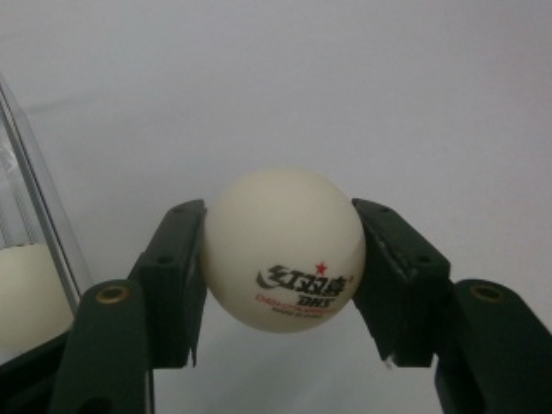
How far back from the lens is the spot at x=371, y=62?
roughly 10.8 inches

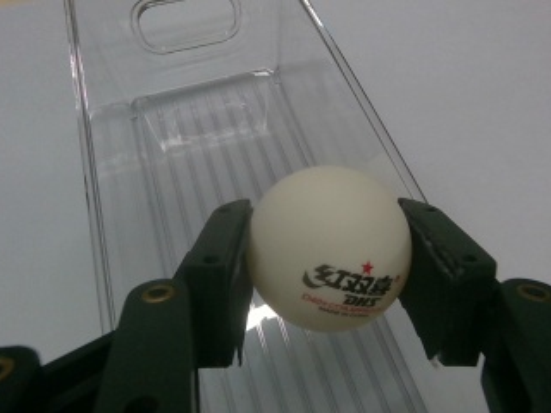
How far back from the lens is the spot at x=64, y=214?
roughly 7.9 inches

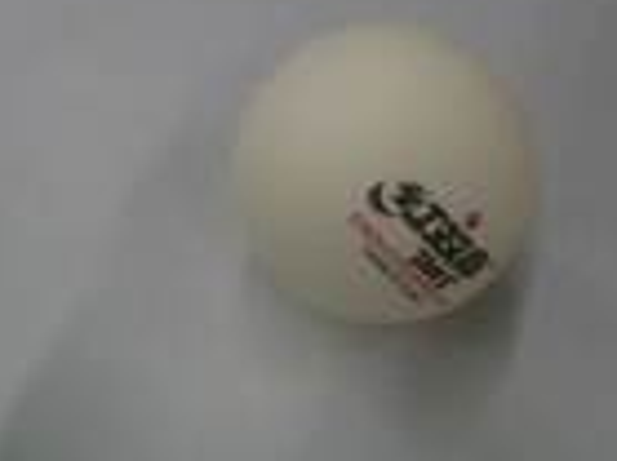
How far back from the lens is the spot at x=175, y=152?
roughly 6.1 inches

